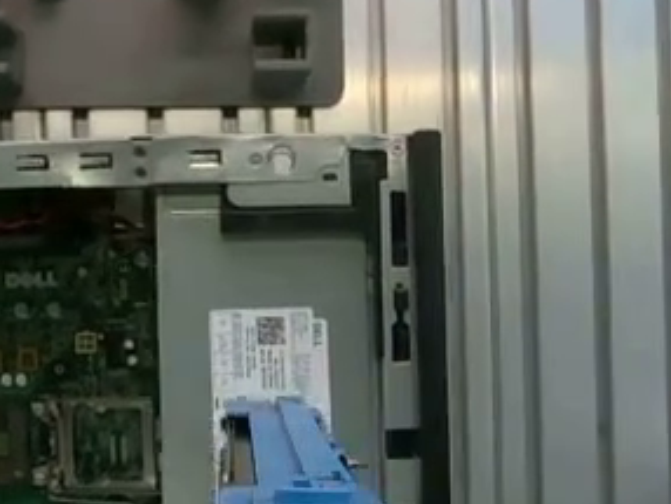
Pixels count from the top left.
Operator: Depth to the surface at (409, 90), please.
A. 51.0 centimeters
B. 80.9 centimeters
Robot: A.
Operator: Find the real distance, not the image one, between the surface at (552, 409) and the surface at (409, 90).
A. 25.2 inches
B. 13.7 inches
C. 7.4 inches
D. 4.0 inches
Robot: C.
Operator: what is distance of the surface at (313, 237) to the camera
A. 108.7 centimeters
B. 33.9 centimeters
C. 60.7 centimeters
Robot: B.
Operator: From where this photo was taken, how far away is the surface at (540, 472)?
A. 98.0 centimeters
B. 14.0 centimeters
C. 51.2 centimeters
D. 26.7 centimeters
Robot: C.
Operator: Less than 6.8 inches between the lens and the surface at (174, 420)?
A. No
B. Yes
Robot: A.
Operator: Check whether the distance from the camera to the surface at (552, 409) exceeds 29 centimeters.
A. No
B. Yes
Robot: B.
